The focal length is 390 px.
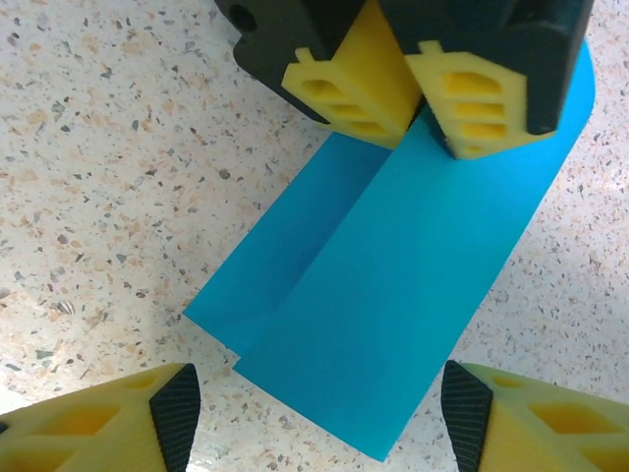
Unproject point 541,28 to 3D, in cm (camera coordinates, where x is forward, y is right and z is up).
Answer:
(5.2, 3.1, 2.9)

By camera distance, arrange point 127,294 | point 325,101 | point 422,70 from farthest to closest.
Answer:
point 127,294, point 325,101, point 422,70

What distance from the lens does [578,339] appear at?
0.636 feet

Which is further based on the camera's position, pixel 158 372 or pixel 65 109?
pixel 65 109

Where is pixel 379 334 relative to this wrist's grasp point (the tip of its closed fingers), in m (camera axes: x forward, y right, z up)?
(0.023, 0.018, 0.006)

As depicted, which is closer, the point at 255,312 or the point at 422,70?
the point at 422,70

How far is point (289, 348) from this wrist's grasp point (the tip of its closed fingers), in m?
0.014

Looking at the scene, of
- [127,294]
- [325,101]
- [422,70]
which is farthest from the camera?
[127,294]

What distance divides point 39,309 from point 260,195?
0.074 metres

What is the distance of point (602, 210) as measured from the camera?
0.672ft

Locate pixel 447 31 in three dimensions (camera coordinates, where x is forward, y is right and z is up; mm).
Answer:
(57, 20, 31)

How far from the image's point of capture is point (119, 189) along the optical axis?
117 millimetres

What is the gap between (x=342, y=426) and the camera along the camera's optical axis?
0.382ft

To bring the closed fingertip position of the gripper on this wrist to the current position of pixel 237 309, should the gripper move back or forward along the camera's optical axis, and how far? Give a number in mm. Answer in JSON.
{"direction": "forward", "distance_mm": 36}

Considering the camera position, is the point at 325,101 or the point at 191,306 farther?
the point at 191,306

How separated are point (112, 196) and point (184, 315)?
43 mm

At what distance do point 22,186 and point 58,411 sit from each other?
0.072m

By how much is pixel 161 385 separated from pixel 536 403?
0.070m

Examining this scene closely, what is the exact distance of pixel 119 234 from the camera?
0.383 feet

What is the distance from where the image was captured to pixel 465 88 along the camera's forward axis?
0.249ft

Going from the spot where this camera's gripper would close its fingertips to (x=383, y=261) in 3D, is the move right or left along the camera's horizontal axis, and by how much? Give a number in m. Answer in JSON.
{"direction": "right", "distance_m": 0.019}

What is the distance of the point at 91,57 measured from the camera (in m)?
0.116

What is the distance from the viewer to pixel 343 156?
0.474ft

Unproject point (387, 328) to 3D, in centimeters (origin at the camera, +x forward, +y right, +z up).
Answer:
(11.7, 2.2, -2.7)

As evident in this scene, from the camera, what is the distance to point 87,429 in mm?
70

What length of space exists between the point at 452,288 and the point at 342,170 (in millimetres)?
57

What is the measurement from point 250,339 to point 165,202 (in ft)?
0.174
